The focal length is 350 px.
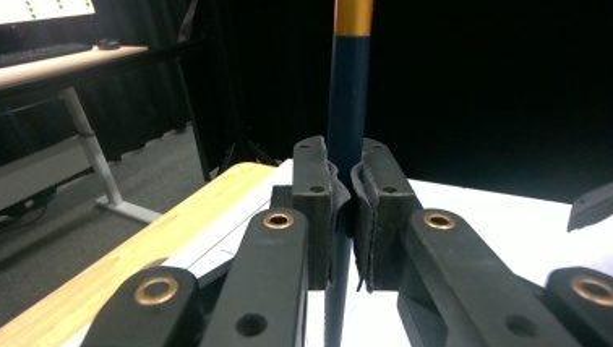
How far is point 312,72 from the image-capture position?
119.9cm

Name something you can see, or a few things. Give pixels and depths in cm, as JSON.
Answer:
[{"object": "stick", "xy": [351, 109], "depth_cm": 9.2}]

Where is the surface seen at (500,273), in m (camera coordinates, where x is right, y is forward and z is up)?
(0.033, 0.059, -0.017)

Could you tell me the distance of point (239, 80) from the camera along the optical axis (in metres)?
1.313

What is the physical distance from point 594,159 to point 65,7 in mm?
1867

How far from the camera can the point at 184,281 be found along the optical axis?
0.198 feet

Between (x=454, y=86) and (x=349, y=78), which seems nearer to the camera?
(x=349, y=78)

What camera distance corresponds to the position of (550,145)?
850 mm

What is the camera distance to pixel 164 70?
228.9cm

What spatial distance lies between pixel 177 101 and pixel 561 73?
7.247 feet

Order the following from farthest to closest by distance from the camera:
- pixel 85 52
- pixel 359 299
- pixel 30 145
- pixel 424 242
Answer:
pixel 30 145 → pixel 85 52 → pixel 359 299 → pixel 424 242

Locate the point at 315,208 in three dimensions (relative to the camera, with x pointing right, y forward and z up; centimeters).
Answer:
(0.2, 8.2, -0.8)

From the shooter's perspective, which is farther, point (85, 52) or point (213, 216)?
point (85, 52)

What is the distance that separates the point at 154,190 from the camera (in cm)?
187.5

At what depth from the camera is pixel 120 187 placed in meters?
1.928

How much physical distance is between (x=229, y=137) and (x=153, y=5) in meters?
1.247

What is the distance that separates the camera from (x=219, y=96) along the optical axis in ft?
4.428

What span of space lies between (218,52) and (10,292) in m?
1.164
